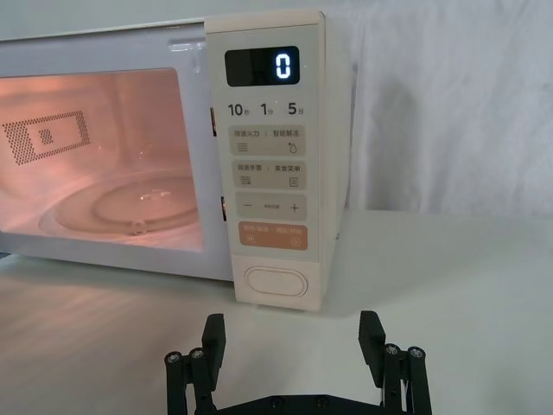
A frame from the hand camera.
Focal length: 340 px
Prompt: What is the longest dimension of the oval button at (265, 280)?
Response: ~56 millimetres

